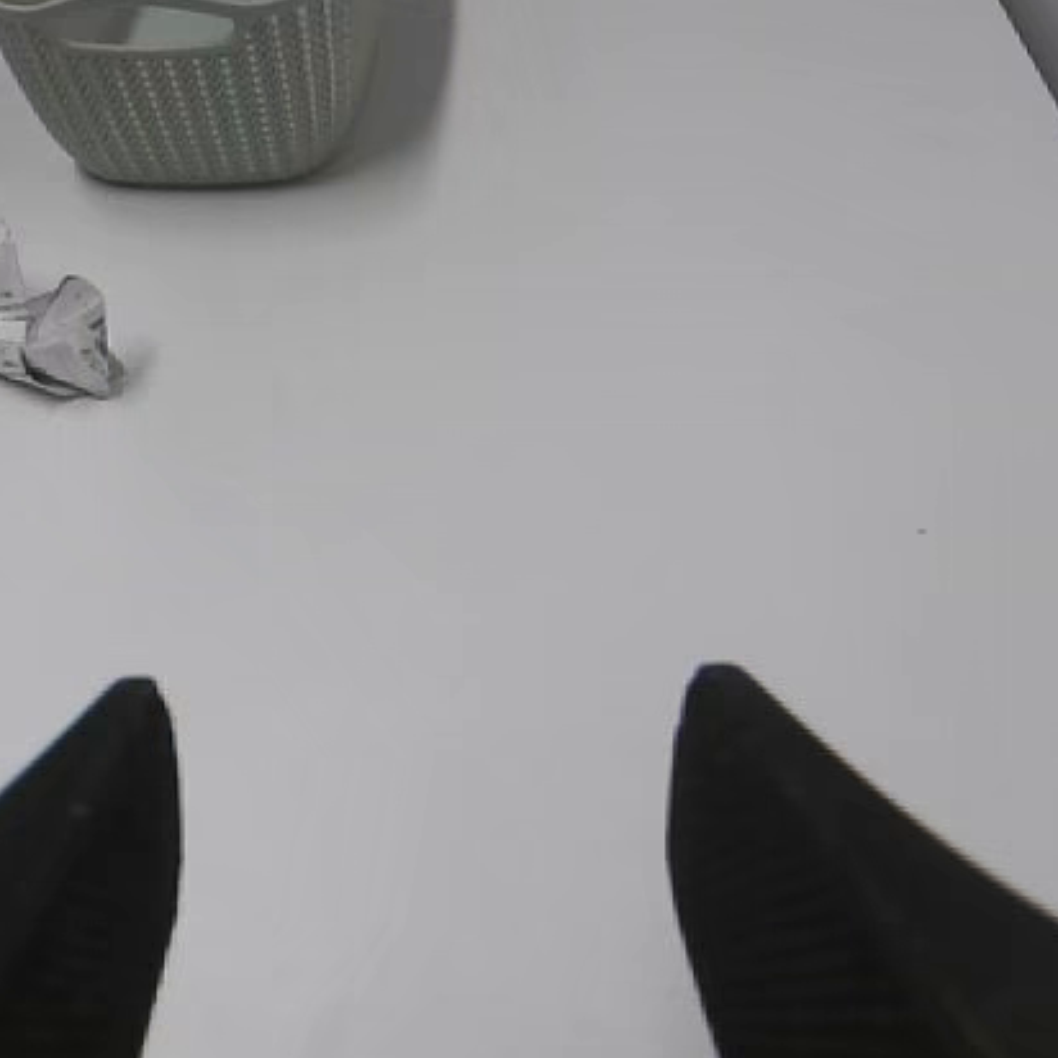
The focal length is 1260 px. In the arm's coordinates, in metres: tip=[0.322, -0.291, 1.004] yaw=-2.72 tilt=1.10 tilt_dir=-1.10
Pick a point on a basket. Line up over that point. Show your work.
Basket: at (175, 52)
Spot straight below the gripper: below the image
Error right in the image ≈ -0.101 m
Error up in the image ≈ 0.369 m
Image right, in the arm's axes = (cos(yaw), sin(yaw)) = (cos(-2.72), sin(-2.72)) = (-0.912, -0.409)
Image up, in the arm's axes = (-sin(yaw), cos(yaw)) = (0.409, -0.912)
Move = error right · image right + error up · image up = -0.101 · (-0.912, -0.409) + 0.369 · (0.409, -0.912) = (0.243, -0.295) m
Goal = tip + move = (0.322, -0.291) + (0.243, -0.295) = (0.565, -0.586) m
Length of the move = √(0.243² + (-0.295)²) = 0.382 m
Lined up to begin with (within 0.02 m)? 0.382 ≥ 0.02, so no
